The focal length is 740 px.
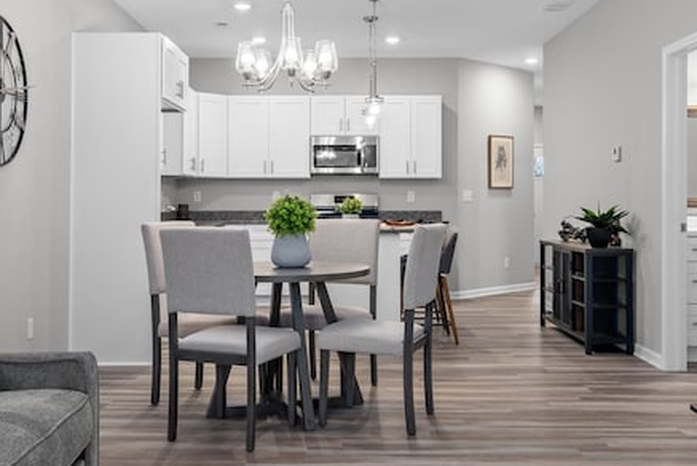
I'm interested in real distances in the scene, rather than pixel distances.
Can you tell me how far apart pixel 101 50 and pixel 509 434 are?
139 inches

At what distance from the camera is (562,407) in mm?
4001

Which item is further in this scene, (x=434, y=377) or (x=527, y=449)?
(x=434, y=377)

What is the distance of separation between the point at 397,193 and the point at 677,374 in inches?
158

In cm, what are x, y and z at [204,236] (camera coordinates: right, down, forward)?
(-64, 2, 326)

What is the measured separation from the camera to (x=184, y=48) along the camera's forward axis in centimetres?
767

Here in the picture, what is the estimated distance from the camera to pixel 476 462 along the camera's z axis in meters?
3.16

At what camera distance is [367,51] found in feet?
25.9

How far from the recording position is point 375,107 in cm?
626

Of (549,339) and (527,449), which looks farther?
(549,339)

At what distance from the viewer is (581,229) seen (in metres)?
6.03

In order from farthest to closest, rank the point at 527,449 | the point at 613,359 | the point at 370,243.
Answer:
the point at 613,359, the point at 370,243, the point at 527,449

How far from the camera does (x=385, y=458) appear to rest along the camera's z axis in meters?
3.19

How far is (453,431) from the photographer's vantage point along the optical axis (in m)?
3.56

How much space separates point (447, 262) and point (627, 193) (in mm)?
1419

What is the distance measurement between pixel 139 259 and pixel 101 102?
1093 mm

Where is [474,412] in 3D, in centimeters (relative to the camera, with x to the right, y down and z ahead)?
(65, 92, 389)

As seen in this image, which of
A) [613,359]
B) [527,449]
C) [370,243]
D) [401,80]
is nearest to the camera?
[527,449]

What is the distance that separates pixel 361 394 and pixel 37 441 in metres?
2.40

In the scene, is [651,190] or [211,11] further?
[211,11]

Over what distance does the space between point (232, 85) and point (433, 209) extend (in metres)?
2.66

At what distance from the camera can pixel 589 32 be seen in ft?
20.7

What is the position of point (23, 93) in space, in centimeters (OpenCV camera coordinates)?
(-185, -79, 411)
